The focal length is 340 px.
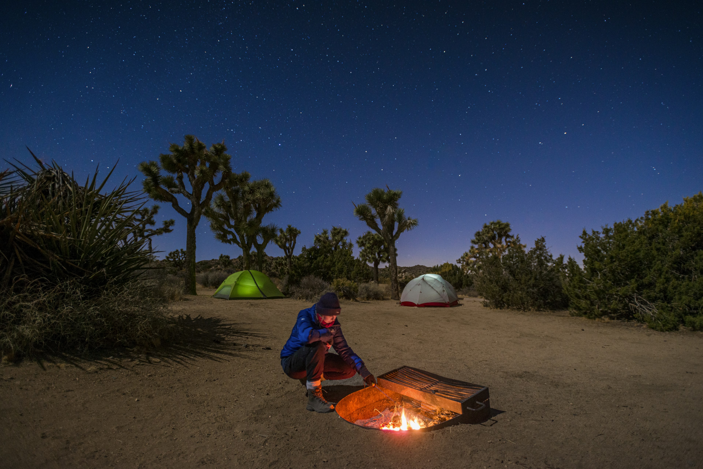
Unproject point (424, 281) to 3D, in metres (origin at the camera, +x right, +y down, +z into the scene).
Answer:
(3.38, 2.17, 15.84)

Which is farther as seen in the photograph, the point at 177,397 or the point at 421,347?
the point at 421,347

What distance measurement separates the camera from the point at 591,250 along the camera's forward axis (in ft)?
34.0

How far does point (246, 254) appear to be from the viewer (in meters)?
21.7

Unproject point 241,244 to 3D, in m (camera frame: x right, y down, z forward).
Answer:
(-7.04, 0.63, 21.67)

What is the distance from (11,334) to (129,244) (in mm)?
2082

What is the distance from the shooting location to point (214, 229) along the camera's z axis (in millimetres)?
22422

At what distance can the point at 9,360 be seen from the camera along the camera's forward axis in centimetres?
401

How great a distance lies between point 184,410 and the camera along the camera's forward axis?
3514 millimetres

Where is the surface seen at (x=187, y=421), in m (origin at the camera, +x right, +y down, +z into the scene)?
(-1.58, 1.79, 3.27)

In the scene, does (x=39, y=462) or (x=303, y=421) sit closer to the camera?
(x=39, y=462)

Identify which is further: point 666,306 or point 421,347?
point 666,306

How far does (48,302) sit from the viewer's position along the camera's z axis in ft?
14.6

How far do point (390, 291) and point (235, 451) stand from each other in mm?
19212

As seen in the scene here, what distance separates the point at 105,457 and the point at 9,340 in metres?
2.55

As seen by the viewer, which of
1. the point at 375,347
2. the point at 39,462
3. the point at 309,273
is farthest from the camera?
the point at 309,273

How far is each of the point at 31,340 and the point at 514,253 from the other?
1423cm

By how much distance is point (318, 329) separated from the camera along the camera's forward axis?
367cm

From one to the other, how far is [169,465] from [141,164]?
56.4 ft

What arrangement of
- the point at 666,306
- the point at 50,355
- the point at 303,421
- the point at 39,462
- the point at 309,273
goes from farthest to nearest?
the point at 309,273 → the point at 666,306 → the point at 50,355 → the point at 303,421 → the point at 39,462

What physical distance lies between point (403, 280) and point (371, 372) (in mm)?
22997

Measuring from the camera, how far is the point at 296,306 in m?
12.5

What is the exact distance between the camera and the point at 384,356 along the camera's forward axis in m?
6.05
